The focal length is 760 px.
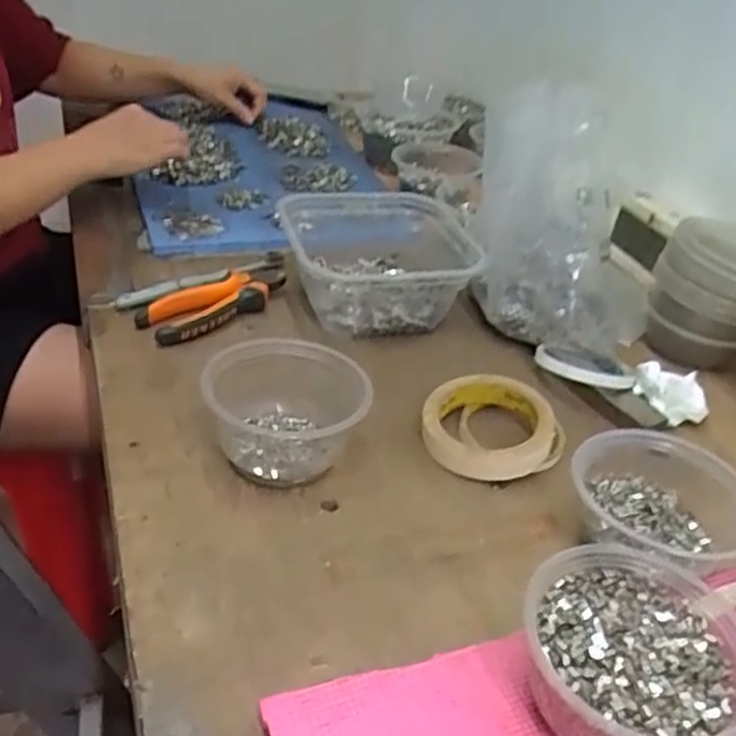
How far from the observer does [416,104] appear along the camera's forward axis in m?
1.085

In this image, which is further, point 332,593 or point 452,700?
point 332,593

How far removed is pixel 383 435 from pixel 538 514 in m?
0.130

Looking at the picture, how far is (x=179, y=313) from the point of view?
66.7 centimetres

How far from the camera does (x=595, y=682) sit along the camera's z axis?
1.195ft

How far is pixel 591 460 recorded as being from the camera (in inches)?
20.79

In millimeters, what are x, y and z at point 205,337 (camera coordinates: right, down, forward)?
(-140, -26, 655)

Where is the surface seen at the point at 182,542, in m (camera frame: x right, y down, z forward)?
(-0.116, 0.110, 0.479)

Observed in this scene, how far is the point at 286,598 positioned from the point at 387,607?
0.062 metres

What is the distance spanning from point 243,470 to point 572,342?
0.324 meters

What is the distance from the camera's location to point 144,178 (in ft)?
2.862

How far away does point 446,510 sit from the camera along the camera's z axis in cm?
53.4

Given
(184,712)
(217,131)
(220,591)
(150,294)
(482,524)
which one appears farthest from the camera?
(217,131)

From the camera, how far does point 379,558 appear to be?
488 millimetres

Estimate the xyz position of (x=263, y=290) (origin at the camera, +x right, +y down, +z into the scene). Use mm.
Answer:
(-96, -71, 700)

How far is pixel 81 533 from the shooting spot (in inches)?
47.51

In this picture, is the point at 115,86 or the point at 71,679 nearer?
the point at 71,679

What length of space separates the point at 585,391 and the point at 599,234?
0.534 feet

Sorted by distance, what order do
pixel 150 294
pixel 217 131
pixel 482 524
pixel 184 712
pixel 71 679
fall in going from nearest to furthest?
pixel 184 712 < pixel 482 524 < pixel 150 294 < pixel 71 679 < pixel 217 131

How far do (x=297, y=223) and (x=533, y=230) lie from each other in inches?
9.16

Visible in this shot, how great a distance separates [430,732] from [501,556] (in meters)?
0.144

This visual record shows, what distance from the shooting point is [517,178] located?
0.662m
